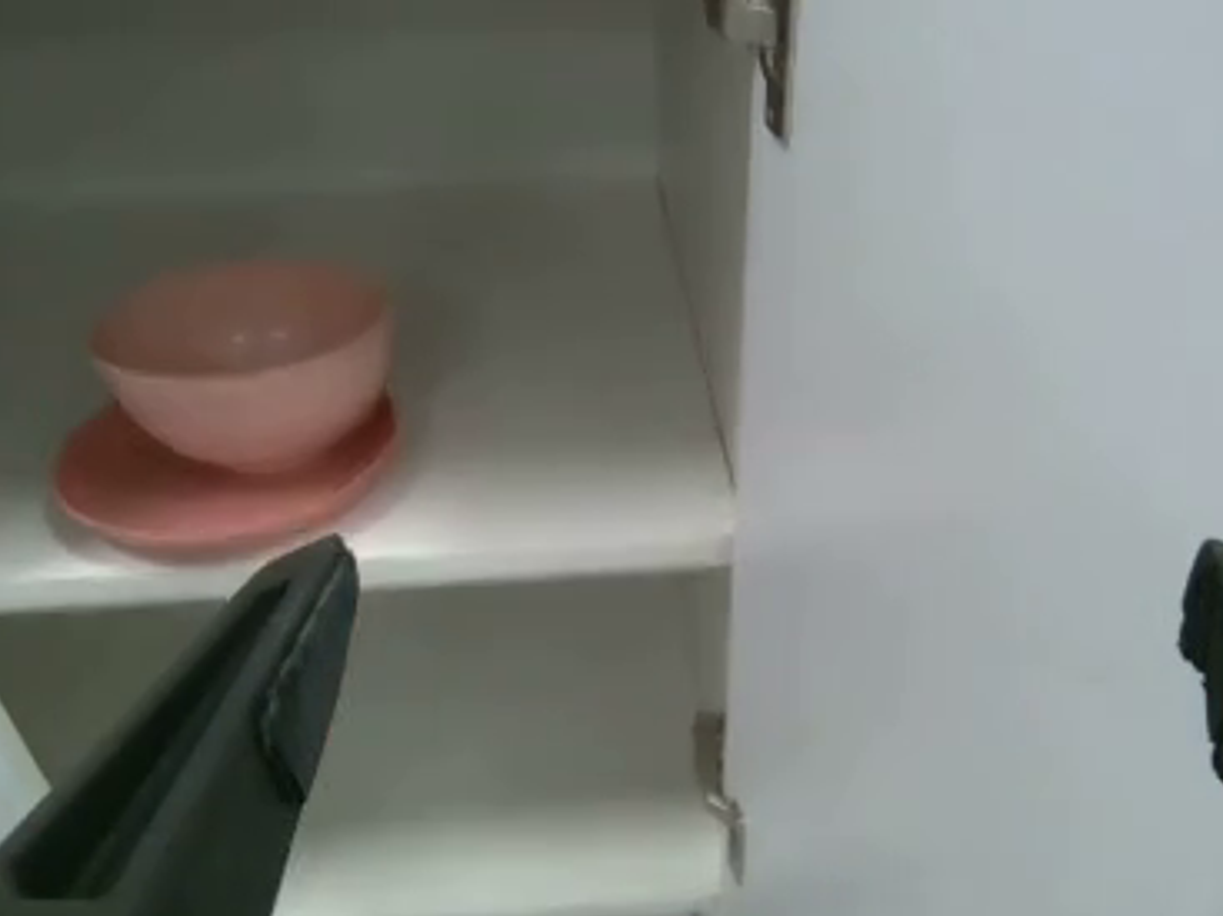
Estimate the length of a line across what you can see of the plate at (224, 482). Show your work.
Physical span ≈ 15.4 cm
Endpoints: (54, 490), (384, 475)
Apparent span = √((384 - 54)² + (490 - 475)²) = 330 px
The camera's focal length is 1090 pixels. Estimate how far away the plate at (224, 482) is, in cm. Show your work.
Depth = focal length · physical span / apparent span = 1090 · 15.4 / 330 = 50.9 cm
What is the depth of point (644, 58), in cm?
80.8
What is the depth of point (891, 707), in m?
0.36
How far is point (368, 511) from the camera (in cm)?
52.1
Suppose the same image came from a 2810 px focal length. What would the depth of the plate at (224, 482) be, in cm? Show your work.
Depth = focal length · physical span / apparent span = 2810 · 15.4 / 330 = 131.1 cm
